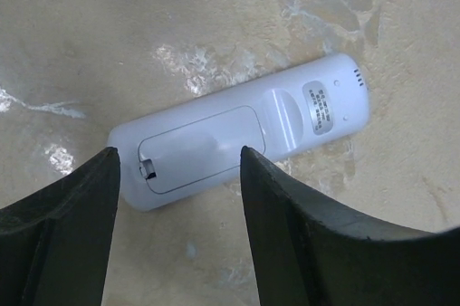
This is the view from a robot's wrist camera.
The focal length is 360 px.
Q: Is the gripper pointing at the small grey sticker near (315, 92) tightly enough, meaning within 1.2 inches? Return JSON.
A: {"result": false}
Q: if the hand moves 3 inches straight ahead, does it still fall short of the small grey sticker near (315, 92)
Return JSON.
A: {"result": false}
